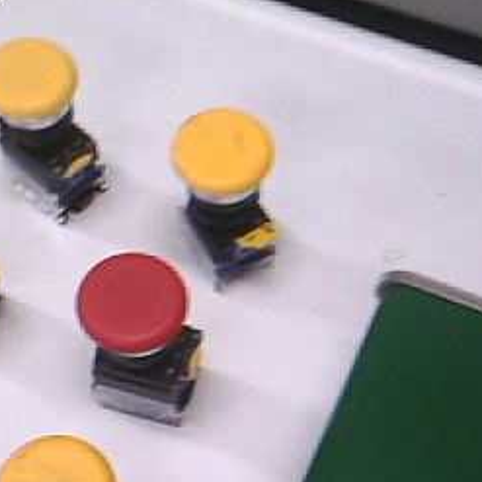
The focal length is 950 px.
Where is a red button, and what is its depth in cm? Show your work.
Location: (131, 299)
Endpoints: (77, 303), (186, 303)
Apparent size = 186 − 77 = 109 px
Actual size ≈ 3.6 cm
Distance from the camera = focal length × actual size ÷ apparent size = 950 × 3.6 ÷ 109 = 31.4 cm
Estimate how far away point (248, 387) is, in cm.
38.4
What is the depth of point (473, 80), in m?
0.453
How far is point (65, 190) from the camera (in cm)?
39.9
